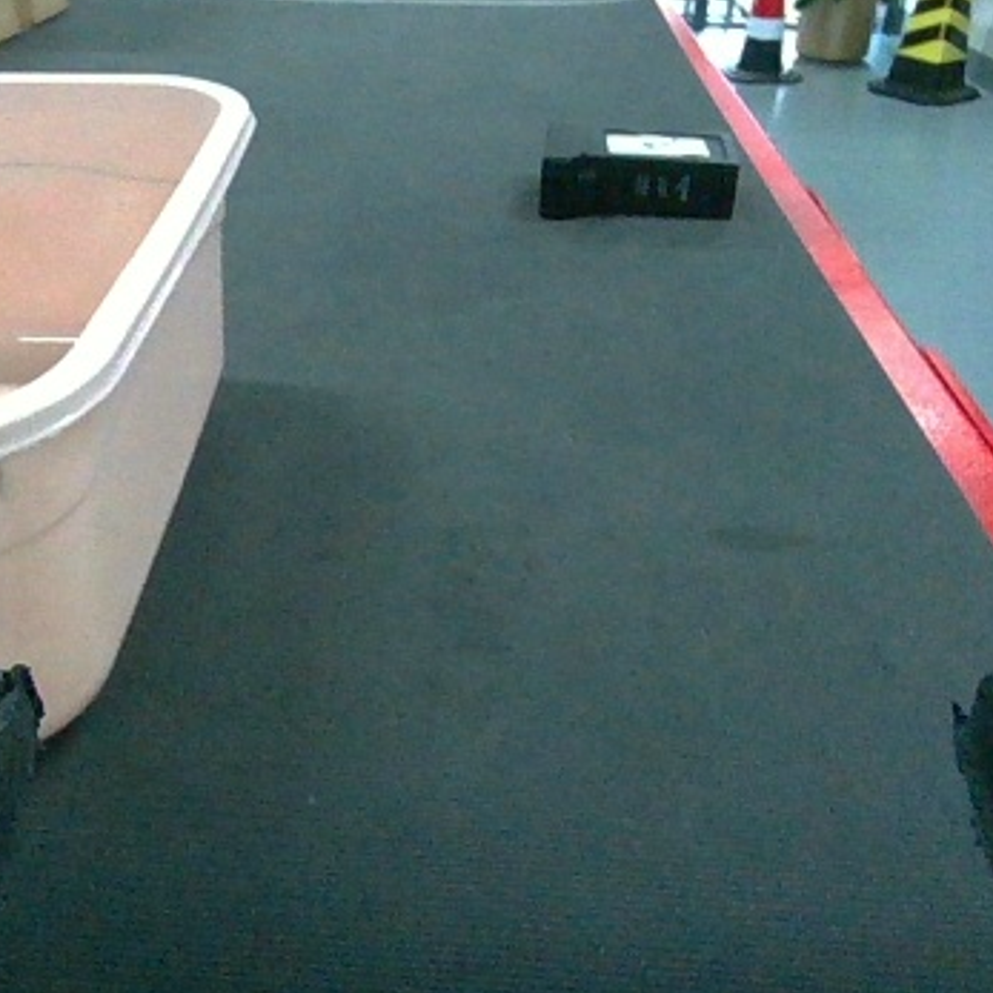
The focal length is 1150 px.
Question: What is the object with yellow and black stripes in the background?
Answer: A safety cone

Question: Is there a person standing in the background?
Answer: No, there is no person in view.

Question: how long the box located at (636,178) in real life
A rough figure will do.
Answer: 14 cm

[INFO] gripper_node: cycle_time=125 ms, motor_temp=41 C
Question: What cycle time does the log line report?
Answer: The log line reports a cycle time of 125 ms.

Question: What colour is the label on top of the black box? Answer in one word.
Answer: White

